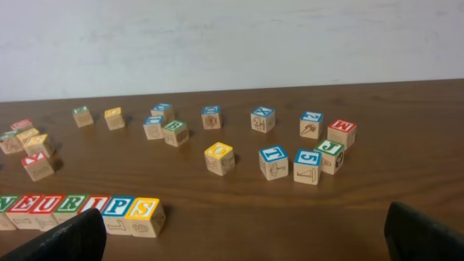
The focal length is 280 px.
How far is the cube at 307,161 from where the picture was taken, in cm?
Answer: ~33.7 cm
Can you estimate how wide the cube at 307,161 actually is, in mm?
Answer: ~31 mm
